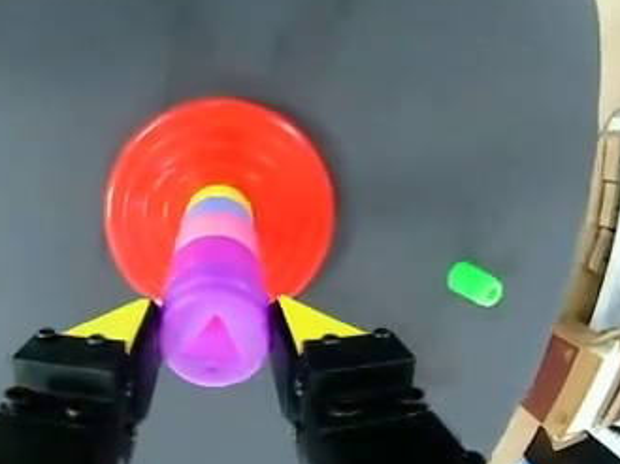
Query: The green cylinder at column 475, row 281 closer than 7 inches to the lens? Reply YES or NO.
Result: NO
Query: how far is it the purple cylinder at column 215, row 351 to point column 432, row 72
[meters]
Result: around 0.282 meters
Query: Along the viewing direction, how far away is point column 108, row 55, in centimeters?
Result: around 25.5 centimeters
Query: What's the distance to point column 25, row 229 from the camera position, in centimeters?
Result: around 27.4 centimeters
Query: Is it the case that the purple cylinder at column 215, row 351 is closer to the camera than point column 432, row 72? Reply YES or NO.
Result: YES
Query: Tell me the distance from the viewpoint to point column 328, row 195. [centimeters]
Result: around 28.8 centimeters
